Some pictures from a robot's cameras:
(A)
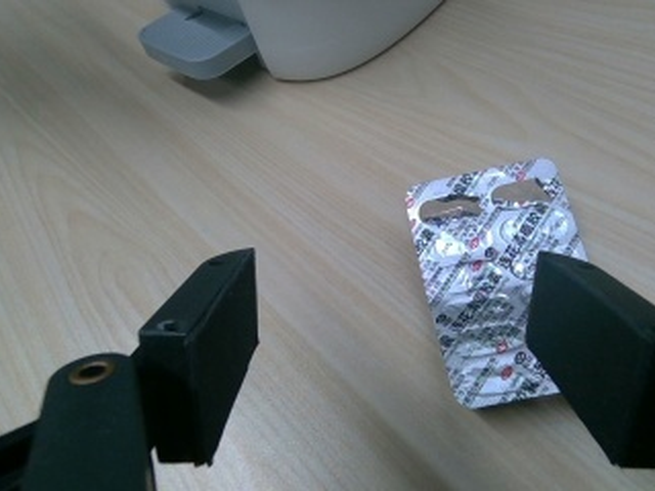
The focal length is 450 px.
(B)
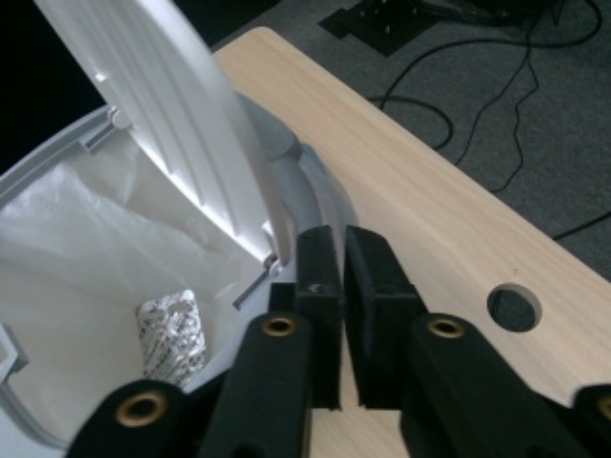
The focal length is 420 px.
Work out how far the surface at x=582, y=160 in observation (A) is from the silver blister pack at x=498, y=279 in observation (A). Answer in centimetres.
7.4
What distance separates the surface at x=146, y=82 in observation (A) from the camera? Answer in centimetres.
28.0
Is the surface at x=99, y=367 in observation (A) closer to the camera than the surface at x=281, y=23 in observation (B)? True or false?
true
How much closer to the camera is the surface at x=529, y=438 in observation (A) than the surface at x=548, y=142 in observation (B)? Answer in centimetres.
106.6
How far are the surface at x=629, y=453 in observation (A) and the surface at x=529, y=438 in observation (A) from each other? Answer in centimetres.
7.0
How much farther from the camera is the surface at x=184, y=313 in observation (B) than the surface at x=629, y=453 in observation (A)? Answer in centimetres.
23.7
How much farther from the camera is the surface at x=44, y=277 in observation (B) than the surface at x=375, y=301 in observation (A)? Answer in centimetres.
9.6
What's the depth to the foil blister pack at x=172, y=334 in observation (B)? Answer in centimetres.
30.5
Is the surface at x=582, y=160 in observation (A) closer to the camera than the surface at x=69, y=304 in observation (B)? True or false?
true
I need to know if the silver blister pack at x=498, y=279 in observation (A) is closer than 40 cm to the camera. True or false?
true
